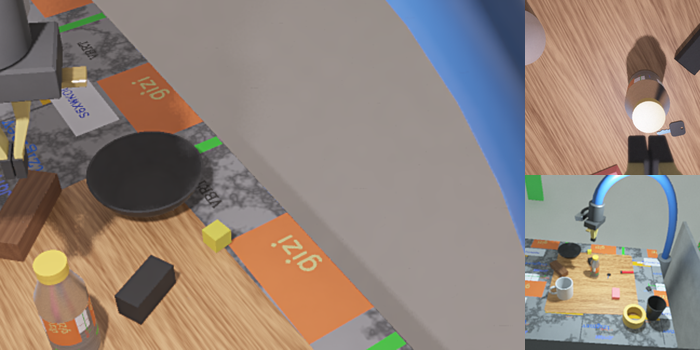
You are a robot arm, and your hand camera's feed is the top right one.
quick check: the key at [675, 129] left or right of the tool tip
Right

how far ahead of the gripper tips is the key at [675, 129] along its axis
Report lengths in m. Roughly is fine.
0.24 m

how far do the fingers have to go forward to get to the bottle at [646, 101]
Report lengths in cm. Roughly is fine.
10 cm

